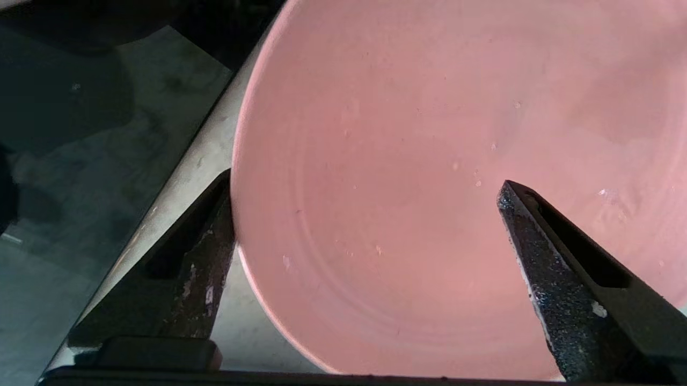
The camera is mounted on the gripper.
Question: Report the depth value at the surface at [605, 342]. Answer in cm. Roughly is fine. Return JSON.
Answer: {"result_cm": 7}

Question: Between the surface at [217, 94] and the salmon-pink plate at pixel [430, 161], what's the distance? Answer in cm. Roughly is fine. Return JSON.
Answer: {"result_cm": 9}

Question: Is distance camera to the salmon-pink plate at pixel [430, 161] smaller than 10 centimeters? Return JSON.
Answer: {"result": false}

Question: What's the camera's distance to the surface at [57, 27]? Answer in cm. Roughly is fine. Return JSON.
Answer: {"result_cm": 12}

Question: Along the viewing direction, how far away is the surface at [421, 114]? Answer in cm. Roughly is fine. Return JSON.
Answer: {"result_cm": 14}

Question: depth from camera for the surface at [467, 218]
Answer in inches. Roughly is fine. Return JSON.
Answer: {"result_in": 6}

